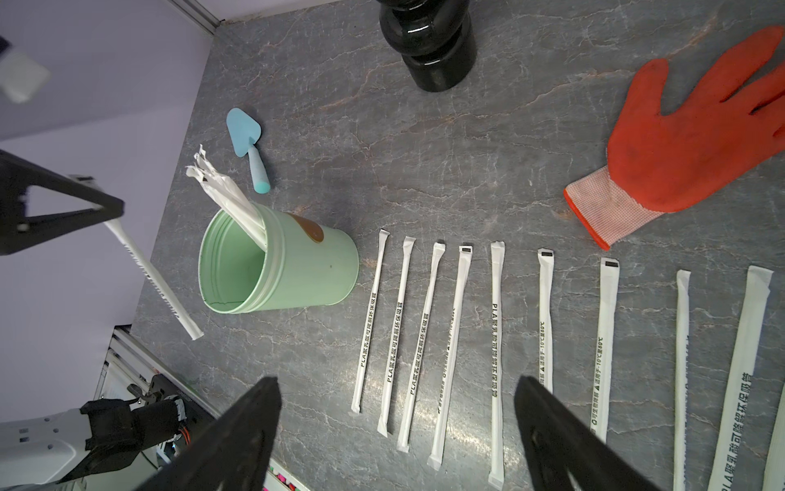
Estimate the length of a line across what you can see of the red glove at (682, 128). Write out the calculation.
Real size ~ 13.3 cm
Opposite edges: (648, 62), (715, 191)
Apparent size = sqrt((715 - 648)**2 + (191 - 62)**2) = 145 px
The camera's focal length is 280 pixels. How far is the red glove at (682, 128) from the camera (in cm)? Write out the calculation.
Depth = focal length * real size / apparent size = 280 * 13.3 / 145 = 25.7 cm
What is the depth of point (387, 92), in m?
0.413
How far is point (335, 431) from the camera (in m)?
0.366
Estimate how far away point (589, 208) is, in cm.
27.6
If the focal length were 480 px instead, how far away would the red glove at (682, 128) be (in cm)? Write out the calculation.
Depth = focal length * real size / apparent size = 480 * 13.3 / 145 = 44.0 cm
